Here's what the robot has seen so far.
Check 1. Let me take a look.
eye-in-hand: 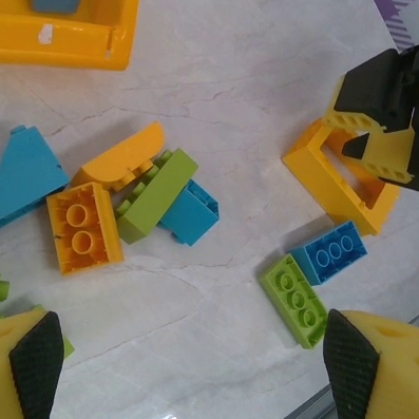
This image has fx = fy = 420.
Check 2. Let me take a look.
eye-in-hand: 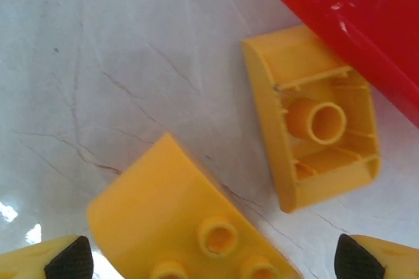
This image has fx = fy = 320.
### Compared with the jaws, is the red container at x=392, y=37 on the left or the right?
Right.

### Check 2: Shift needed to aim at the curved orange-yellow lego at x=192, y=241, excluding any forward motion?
Left: 6 millimetres; up: 10 millimetres.

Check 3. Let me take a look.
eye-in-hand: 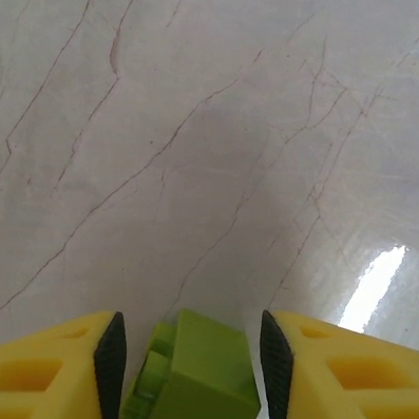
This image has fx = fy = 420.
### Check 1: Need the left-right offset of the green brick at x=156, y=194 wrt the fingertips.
Left: 21 millimetres.

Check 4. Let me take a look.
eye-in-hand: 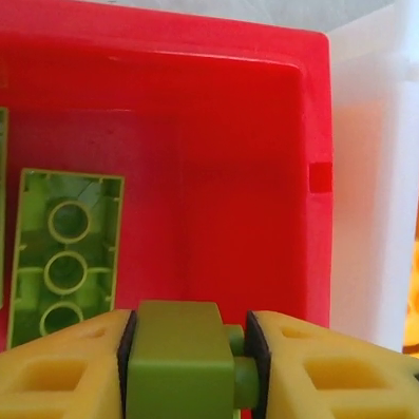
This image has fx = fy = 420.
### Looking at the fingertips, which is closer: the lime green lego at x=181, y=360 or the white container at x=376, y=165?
The lime green lego.

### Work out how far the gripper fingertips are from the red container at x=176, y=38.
Approximately 64 millimetres.

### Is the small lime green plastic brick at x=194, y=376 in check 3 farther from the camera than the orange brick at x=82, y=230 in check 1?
No.

